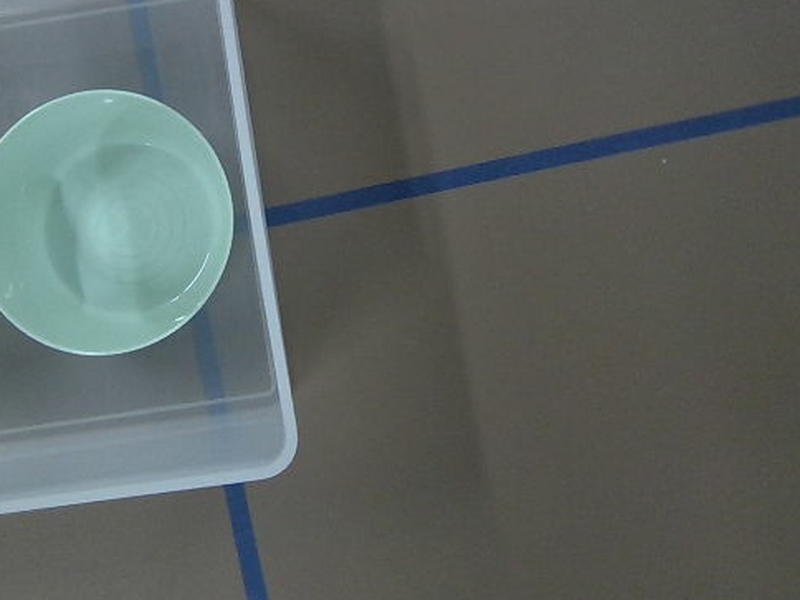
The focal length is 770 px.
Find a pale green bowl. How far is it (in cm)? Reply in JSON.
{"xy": [103, 209], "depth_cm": 38.9}
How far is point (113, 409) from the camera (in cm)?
38.2
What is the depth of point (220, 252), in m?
0.356
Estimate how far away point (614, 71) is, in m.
0.385
